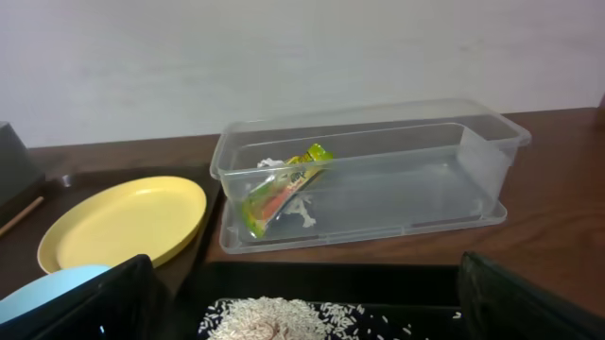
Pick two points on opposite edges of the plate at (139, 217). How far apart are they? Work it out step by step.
Physical size ≈ 18.3 cm
Opposite edges: (50, 228), (200, 218)
Apparent size = √((200 - 50)² + (228 - 218)²) = 150 px
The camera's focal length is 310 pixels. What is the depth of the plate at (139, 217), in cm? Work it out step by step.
Depth = focal length × physical size / apparent size = 310 × 18.3 / 150 = 37.8 cm
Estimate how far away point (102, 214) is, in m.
0.406
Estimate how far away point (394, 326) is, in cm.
24.7
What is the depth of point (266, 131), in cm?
38.5
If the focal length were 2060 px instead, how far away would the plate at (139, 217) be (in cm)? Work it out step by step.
Depth = focal length × physical size / apparent size = 2060 × 18.3 / 150 = 251.3 cm
